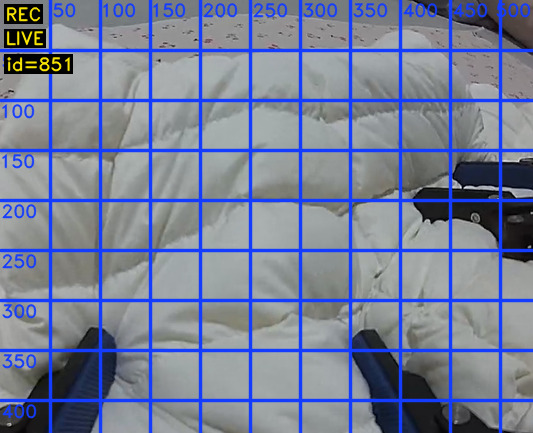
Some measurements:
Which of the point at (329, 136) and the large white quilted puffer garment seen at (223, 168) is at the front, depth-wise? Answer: the large white quilted puffer garment seen at (223, 168)
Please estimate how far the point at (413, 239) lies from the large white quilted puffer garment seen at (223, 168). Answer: 2.9 in
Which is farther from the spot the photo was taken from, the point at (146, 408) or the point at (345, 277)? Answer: the point at (345, 277)
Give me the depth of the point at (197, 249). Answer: 4.1 in
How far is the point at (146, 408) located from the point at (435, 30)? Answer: 24.2 in
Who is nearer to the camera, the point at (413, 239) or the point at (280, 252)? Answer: the point at (280, 252)
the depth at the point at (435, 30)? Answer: 20.1 in
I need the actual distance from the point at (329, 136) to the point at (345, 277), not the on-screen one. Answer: 1.9 in
